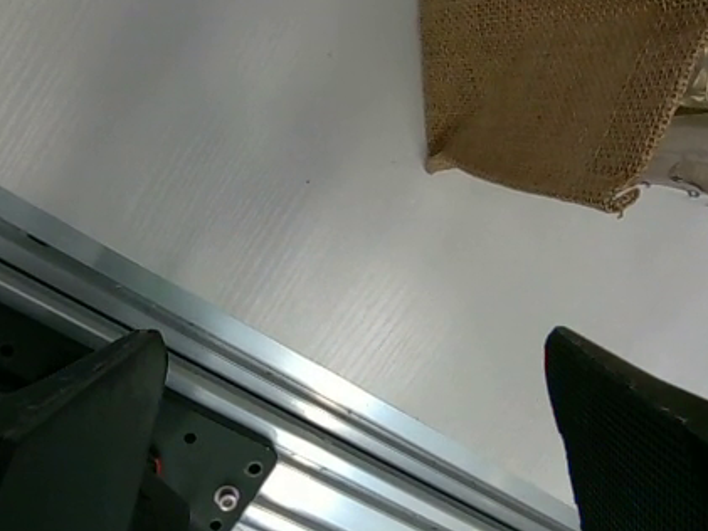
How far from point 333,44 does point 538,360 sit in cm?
21.6

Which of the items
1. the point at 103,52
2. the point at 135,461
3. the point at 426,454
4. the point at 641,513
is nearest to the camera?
the point at 641,513

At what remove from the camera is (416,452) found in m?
0.391

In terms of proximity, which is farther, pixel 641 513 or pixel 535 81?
pixel 535 81

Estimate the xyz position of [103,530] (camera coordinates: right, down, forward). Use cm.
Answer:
(-4.4, 4.7, 11.5)

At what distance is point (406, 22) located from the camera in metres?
0.319

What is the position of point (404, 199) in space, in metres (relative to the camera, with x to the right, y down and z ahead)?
(0.026, -0.035, 0.344)

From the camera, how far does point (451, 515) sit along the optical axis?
0.408m

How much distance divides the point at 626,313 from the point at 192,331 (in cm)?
25.4

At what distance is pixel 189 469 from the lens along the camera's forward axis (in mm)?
354

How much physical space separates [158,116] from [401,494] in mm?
256

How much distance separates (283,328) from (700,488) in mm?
279

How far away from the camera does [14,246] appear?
30.9cm

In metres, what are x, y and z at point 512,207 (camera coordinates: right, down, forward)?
(0.086, -0.032, 0.359)

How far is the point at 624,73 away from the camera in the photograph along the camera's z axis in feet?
0.693

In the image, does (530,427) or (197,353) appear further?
(530,427)

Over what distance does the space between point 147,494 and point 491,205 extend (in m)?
0.224

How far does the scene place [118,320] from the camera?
329 millimetres

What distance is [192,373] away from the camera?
34.5cm

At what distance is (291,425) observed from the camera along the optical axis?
0.368 metres

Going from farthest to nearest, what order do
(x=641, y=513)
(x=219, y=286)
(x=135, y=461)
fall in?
(x=219, y=286) > (x=135, y=461) > (x=641, y=513)

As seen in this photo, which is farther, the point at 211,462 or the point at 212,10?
the point at 211,462

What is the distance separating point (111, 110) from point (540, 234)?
0.233m
